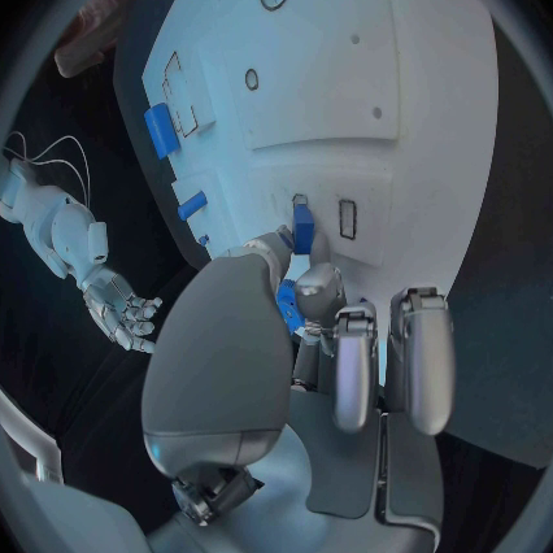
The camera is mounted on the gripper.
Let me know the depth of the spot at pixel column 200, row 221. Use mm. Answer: 266
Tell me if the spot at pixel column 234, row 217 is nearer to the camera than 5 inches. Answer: No
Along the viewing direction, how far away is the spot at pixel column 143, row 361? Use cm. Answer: 73.2
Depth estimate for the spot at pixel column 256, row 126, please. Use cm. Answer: 11.5
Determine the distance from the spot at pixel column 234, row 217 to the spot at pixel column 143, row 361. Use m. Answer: 0.912
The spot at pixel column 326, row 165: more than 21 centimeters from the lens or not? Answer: No
